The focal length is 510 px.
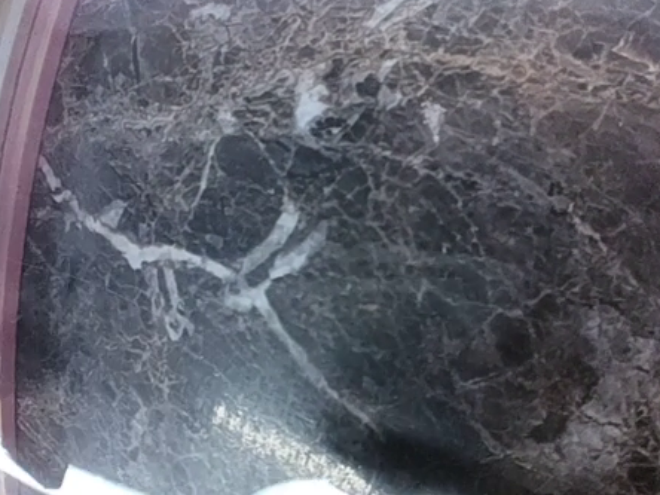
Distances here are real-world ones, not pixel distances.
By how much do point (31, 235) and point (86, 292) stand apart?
4.4cm

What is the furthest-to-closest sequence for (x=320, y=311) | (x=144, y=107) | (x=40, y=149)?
(x=40, y=149) > (x=144, y=107) > (x=320, y=311)

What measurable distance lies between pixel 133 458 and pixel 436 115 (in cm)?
13.8

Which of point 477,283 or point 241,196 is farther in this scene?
point 241,196

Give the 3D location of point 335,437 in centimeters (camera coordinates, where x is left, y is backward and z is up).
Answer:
(-0.1, -11.4, -4.5)

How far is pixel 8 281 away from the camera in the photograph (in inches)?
7.04

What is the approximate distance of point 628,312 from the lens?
0.085 metres

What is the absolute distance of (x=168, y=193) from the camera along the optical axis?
5.46 inches

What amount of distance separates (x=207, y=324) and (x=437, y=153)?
74 mm

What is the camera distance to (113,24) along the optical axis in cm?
15.4

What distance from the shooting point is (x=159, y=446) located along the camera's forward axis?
0.142m

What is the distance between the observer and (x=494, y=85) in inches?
3.83

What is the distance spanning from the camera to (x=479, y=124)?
3.89 inches

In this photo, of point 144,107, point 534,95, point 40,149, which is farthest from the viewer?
point 40,149

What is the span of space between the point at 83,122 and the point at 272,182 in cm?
8.5

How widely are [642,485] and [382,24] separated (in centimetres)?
11.4

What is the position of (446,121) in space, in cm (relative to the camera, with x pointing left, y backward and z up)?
(-2.4, -10.2, 2.6)

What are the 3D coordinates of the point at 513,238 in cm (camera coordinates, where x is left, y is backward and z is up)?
(-3.6, -9.6, 0.2)

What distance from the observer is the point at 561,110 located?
0.298 feet

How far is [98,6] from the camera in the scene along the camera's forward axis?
0.159m

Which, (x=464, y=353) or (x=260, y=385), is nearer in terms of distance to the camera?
(x=464, y=353)

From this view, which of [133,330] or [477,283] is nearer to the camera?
[477,283]
